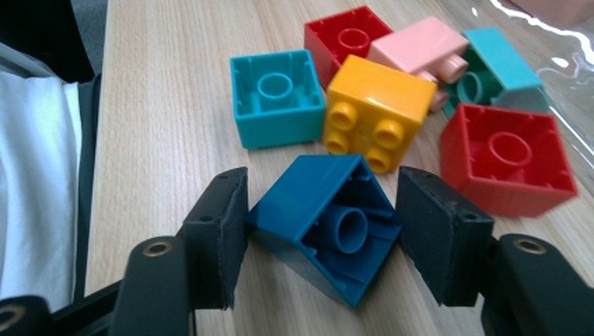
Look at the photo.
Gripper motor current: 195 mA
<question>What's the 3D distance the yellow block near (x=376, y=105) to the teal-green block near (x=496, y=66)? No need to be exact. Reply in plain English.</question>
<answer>My estimate is 2 in.</answer>
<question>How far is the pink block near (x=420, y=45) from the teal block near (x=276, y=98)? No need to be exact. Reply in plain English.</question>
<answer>Straight line: 2 in.</answer>
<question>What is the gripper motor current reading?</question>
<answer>The gripper motor current reads 195 mA.</answer>
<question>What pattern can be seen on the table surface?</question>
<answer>The table surface has a streaky wood-grain pattern.</answer>
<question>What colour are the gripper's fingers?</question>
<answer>Black</answer>
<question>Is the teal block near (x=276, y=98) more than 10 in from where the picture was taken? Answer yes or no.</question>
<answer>No</answer>
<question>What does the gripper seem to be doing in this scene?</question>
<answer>It seems to be picking up or placing a toy building block near a group of others.</answer>
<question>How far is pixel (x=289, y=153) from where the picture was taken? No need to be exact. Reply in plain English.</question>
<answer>5 in, roughly.</answer>
